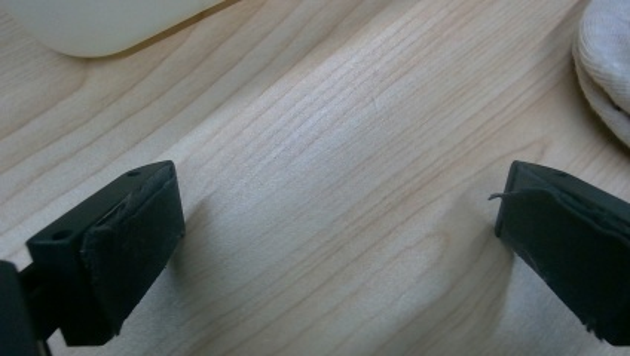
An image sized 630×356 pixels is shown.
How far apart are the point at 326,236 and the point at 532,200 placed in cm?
5.3

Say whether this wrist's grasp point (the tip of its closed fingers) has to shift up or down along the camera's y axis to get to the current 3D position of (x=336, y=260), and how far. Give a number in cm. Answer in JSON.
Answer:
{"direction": "down", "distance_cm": 2.2}

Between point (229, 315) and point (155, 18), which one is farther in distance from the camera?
point (155, 18)

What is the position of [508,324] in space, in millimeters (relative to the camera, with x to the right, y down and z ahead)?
(52, 39, 86)

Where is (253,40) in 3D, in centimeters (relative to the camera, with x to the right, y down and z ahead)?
(-2.4, -5.3, 12.3)

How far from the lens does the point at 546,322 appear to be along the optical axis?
0.282ft

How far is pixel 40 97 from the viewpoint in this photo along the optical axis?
0.113m

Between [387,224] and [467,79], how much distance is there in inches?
2.52

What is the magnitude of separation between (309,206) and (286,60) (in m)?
0.058

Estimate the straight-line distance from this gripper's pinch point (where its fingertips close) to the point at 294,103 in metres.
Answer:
0.033

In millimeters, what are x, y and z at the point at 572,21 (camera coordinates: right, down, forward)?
(103, -63, 129)

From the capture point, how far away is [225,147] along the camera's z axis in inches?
4.16

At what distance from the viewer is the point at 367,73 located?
11.8 centimetres

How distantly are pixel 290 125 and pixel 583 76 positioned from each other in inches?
4.01

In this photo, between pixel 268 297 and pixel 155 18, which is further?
pixel 155 18

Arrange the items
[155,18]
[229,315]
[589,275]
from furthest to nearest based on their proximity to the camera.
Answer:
[155,18]
[229,315]
[589,275]

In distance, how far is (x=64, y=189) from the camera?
0.100m

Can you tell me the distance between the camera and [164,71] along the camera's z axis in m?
0.117

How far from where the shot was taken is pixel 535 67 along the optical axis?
0.392 ft

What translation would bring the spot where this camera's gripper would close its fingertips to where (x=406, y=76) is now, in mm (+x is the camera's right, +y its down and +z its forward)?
(23, -39, 6)

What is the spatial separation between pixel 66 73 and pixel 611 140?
192 millimetres

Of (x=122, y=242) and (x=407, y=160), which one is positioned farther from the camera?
(x=407, y=160)

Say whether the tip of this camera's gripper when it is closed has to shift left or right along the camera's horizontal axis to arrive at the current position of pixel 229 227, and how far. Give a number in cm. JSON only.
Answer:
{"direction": "left", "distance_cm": 3.5}

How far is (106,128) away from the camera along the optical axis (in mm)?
108

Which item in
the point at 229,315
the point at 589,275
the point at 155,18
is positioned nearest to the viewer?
the point at 589,275

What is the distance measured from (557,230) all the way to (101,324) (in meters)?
0.091

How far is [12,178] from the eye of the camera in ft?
0.332
